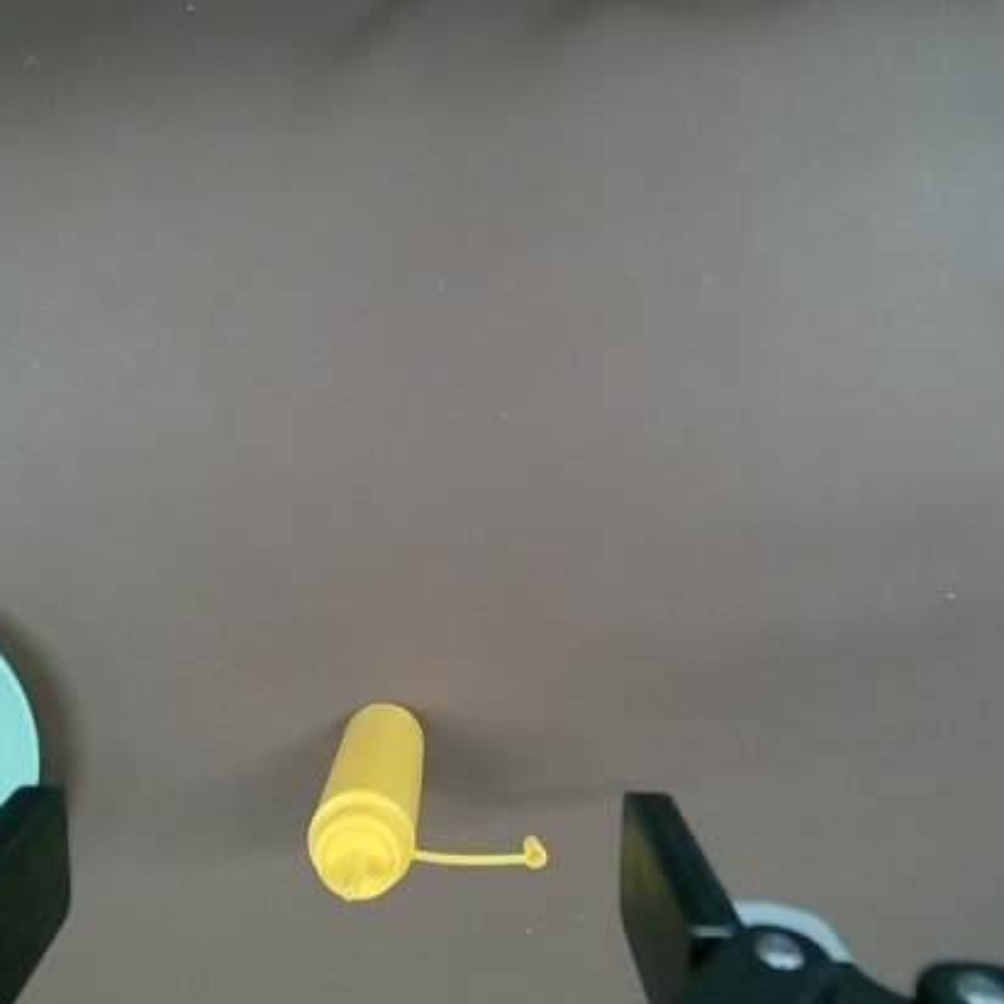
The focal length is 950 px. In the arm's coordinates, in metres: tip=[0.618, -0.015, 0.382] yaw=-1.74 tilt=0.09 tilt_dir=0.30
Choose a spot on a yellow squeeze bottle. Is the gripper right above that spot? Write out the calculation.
Yellow squeeze bottle: at (364, 849)
Going straight down, the gripper lands at: (419, 550)
Gap right in the image ≈ -0.020 m
Gap up in the image ≈ -0.112 m
Image right, in the arm's axes = (cos(yaw), sin(yaw)) = (cos(-1.74), sin(-1.74)) = (-0.168, -0.986)
Image up, in the arm's axes = (-sin(yaw), cos(yaw)) = (0.986, -0.168)
Move = gap right · image right + gap up · image up = -0.020 · (-0.168, -0.986) + (-0.112) · (0.986, -0.168) = (-0.107, 0.039) m
Goal = tip + move = (0.618, -0.015) + (-0.107, 0.039) = (0.511, 0.024) m
Distance to move = √((-0.107)² + 0.039²) = 0.114 m
Lined up (within 0.02 m)? 0.114 ≥ 0.02, so no
